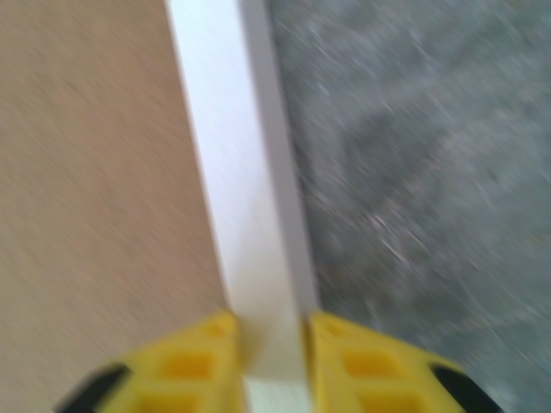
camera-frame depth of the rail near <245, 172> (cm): 8.2
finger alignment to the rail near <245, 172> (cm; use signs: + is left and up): (0.8, 4.4)
